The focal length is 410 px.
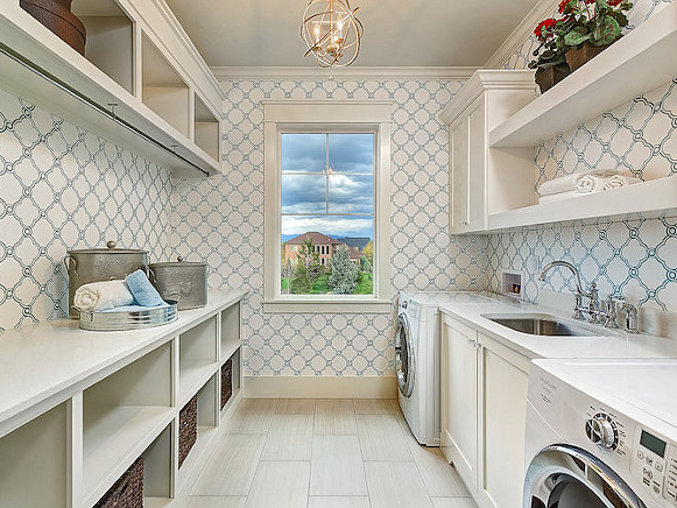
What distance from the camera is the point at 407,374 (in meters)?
2.84

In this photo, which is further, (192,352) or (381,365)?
(381,365)

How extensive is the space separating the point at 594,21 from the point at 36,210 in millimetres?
2458

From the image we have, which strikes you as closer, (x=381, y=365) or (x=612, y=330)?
(x=612, y=330)

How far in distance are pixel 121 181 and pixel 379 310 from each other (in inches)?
83.4

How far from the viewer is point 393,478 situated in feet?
7.41

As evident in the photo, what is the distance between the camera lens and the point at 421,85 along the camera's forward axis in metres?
3.44

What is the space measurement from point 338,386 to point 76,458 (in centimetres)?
252

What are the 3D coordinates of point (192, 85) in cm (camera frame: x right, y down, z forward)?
(-94, -109, 266)

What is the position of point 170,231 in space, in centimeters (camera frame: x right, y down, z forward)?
(-139, -19, 341)

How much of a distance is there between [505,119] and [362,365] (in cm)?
214

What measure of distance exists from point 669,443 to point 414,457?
195cm

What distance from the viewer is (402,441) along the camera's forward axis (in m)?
2.69

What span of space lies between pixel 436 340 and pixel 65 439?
2.02 m

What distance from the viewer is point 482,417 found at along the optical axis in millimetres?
1888

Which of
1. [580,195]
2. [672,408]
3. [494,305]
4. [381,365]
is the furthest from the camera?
[381,365]

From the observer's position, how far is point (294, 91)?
11.2ft

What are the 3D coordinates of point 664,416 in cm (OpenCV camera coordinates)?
(66, 33, 85)

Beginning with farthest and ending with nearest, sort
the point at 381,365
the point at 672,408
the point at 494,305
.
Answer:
the point at 381,365, the point at 494,305, the point at 672,408

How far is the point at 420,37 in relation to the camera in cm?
293

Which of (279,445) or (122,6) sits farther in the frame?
(279,445)

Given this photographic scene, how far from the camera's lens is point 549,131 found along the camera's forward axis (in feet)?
7.56

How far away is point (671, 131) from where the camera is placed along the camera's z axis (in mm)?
1622
